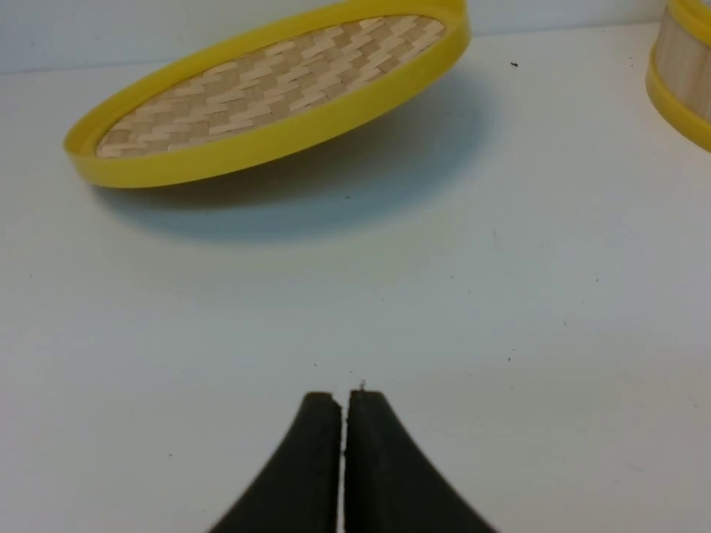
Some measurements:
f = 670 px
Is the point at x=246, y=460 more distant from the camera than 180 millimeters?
Yes
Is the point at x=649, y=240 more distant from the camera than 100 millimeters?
Yes
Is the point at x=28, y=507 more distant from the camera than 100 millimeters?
Yes
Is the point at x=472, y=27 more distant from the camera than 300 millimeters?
Yes
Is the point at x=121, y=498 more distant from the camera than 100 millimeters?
Yes
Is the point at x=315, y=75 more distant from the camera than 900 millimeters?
No
